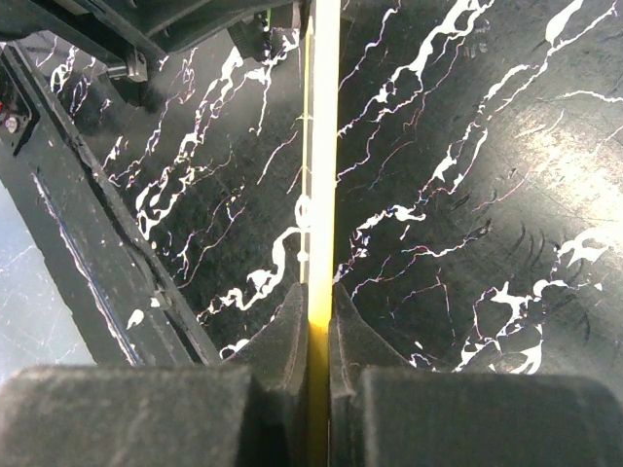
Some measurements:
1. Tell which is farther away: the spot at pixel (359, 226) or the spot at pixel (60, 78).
the spot at pixel (60, 78)
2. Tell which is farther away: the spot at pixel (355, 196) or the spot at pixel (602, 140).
the spot at pixel (355, 196)
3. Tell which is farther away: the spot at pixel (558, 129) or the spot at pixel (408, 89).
the spot at pixel (408, 89)
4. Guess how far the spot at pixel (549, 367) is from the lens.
around 23.4 centimeters
